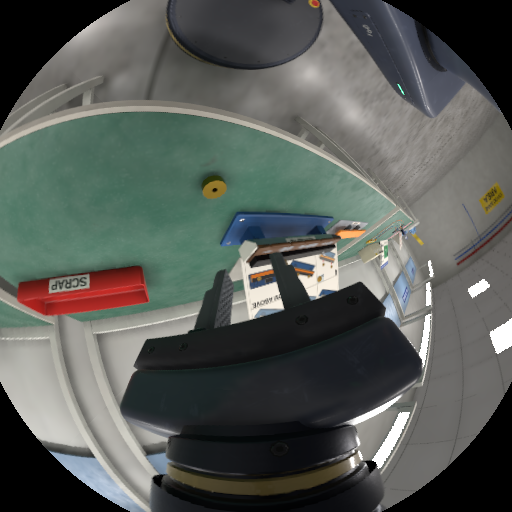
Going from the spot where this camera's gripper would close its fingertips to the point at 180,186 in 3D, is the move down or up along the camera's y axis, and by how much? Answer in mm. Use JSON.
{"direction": "up", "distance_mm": 91}

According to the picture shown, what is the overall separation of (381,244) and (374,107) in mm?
1344

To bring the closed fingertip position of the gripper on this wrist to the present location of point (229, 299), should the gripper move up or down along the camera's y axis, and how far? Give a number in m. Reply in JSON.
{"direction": "down", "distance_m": 0.021}

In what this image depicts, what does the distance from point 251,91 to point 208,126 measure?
3.085 ft

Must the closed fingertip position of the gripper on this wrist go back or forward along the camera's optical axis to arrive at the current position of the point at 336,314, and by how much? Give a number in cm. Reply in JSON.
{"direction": "back", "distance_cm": 10.2}

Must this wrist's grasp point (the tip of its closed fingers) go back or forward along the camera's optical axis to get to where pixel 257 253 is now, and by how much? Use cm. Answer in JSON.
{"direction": "forward", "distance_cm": 10.2}

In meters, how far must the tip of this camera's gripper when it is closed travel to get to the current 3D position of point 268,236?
0.21

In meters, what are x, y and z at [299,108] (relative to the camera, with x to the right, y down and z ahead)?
(0.284, -0.965, 0.806)

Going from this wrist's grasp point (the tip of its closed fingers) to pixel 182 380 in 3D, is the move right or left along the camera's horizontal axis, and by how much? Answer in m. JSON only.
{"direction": "left", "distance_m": 0.021}

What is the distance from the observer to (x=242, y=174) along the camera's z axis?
191mm

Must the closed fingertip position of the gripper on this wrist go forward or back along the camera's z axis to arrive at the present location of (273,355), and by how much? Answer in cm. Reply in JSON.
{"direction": "back", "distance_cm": 10.6}

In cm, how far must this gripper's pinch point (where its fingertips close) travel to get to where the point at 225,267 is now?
30.5

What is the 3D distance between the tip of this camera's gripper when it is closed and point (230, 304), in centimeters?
3.8

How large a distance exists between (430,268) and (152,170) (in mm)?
4940

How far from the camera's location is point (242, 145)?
0.498 feet

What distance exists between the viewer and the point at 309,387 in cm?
3.4

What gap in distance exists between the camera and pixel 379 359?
0.03 meters

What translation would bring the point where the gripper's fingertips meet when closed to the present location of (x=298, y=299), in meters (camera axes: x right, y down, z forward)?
(0.027, 0.009, -0.070)

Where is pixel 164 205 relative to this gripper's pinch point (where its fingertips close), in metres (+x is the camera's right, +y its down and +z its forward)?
(-0.106, -0.075, 0.027)

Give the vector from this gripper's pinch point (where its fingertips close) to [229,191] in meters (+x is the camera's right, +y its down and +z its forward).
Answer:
(-0.029, -0.097, 0.054)
